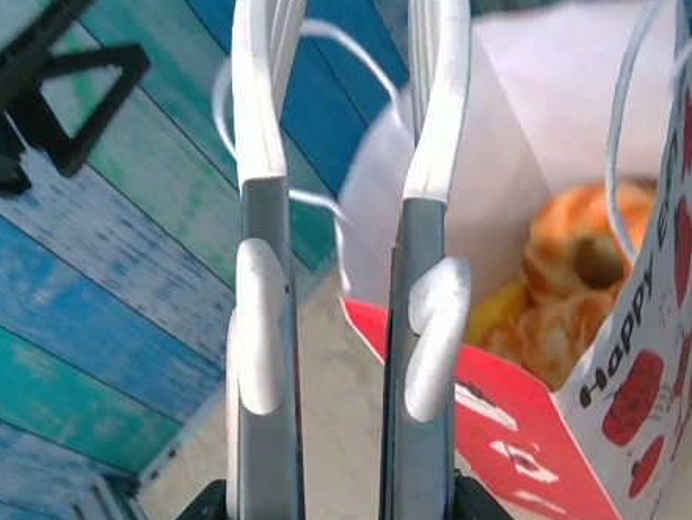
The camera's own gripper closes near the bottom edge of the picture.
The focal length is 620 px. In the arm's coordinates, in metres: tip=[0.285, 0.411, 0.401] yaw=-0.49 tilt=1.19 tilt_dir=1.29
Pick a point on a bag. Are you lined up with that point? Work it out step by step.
Bag: pixel (581, 453)
Spot straight below the gripper: (342, 509)
Gap right in the image ≈ 0.019 m
Gap up in the image ≈ 0.073 m
Image right, in the arm's axes = (cos(yaw), sin(yaw)) = (cos(-0.49), sin(-0.49)) = (0.882, -0.471)
Image up, in the arm's axes = (-sin(yaw), cos(yaw)) = (0.471, 0.882)
Move = gap right × image right + gap up × image up = 0.019 × (0.882, -0.471) + 0.073 × (0.471, 0.882) = (0.051, 0.055) m
Target = tip + move = (0.285, 0.411) + (0.051, 0.055) = (0.336, 0.466) m
Distance to move = √(0.051² + 0.055²) = 0.075 m
Lined up (within 0.02 m)? 0.075 ≥ 0.02, so no
